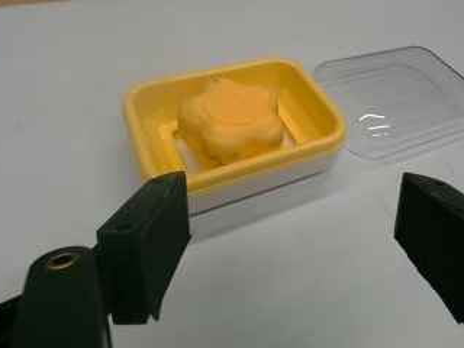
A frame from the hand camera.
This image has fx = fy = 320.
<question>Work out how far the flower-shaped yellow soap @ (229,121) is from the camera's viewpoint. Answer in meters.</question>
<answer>About 0.178 meters.</answer>
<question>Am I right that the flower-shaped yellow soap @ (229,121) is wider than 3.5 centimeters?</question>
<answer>Yes.</answer>
